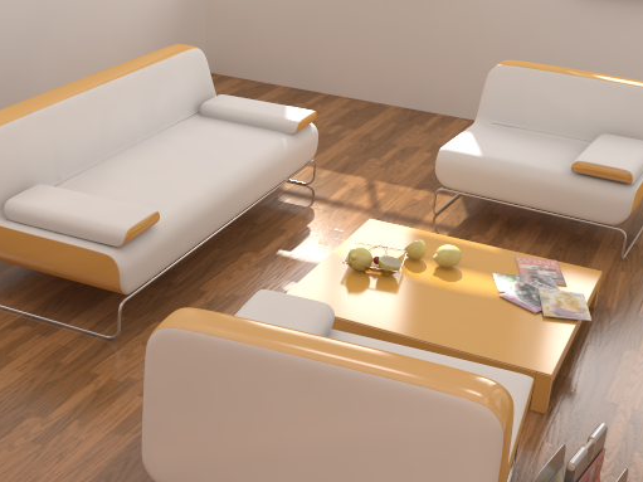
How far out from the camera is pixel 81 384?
3757 mm

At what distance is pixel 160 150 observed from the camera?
4.98 metres

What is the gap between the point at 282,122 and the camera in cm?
542

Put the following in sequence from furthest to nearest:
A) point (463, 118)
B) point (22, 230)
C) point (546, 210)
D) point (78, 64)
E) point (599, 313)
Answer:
point (463, 118), point (78, 64), point (546, 210), point (599, 313), point (22, 230)

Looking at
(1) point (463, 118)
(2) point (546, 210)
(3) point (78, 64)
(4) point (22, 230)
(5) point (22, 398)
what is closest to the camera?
(5) point (22, 398)

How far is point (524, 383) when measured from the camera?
3.35 meters

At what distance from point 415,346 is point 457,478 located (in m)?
1.31

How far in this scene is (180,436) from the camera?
9.52ft

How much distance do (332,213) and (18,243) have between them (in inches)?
72.4

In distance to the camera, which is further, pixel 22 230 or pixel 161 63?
pixel 161 63

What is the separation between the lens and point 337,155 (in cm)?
632

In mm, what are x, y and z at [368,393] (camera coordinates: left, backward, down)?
(-107, -2689, 358)

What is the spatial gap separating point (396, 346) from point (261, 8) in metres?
4.51

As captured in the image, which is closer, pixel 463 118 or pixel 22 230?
pixel 22 230

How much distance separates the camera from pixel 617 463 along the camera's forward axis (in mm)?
3664

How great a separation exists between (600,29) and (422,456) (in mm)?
4634

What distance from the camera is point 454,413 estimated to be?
2.64 metres

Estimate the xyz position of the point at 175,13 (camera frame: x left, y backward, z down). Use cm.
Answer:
(96, -727, -151)

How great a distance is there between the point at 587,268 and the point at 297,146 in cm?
150

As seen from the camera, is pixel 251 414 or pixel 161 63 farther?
pixel 161 63

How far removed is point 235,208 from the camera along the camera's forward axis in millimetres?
4828

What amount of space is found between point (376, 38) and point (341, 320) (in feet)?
11.8

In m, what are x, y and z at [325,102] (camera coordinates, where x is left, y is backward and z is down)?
(-0.02, -7.33, -0.91)
